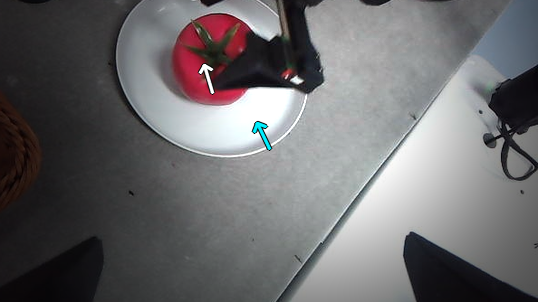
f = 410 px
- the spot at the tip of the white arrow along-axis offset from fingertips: 0.246 m
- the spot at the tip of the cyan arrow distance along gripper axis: 0.282 m
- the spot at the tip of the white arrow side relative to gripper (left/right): left
